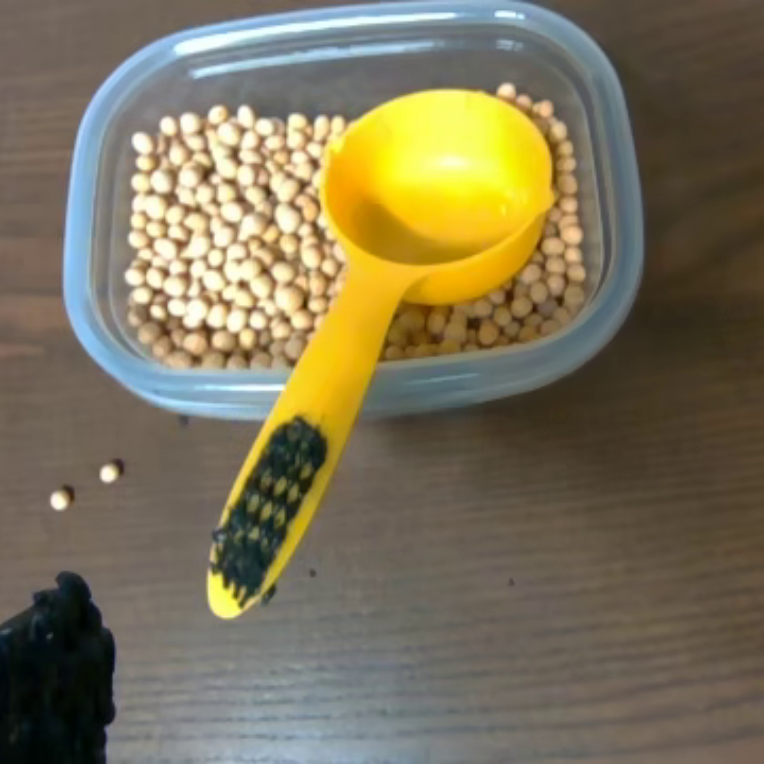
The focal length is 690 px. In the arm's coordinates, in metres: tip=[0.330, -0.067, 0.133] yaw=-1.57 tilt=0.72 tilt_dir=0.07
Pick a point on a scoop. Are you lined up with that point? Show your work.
Scoop: at (438, 177)
Going straight down, the gripper lands at: (450, 604)
Gap right in the image ≈ -0.002 m
Gap up in the image ≈ 0.128 m
Image right, in the arm's axes = (cos(yaw), sin(yaw)) = (cos(-1.57), sin(-1.57)) = (0.001, -1.000)
Image up, in the arm's axes = (-sin(yaw), cos(yaw)) = (1.000, 0.001)
Move = gap right × image right + gap up × image up = -0.002 × (0.001, -1.000) + 0.128 × (1.000, 0.001) = (0.128, 0.002) m
Goal = tip + move = (0.330, -0.067) + (0.128, 0.002) = (0.458, -0.065) m
Distance to move = √(0.128² + 0.002²) = 0.128 m
Lined up (within 0.02 m)? 0.128 ≥ 0.02, so no
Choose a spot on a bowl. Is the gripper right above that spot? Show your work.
Bowl: at (334, 60)
Going straight down, the gripper lands at: (450, 604)
Gap right in the image ≈ -0.033 m
Gap up in the image ≈ 0.161 m
Image right, in the arm's axes = (cos(yaw), sin(yaw)) = (cos(-1.57), sin(-1.57)) = (0.001, -1.000)
Image up, in the arm's axes = (-sin(yaw), cos(yaw)) = (1.000, 0.001)
Move = gap right × image right + gap up × image up = -0.033 × (0.001, -1.000) + 0.161 × (1.000, 0.001) = (0.161, 0.033) m
Goal = tip + move = (0.330, -0.067) + (0.161, 0.033) = (0.491, -0.034) m
Distance to move = √(0.161² + 0.033²) = 0.164 m
Lined up (within 0.02 m)? 0.164 ≥ 0.02, so no
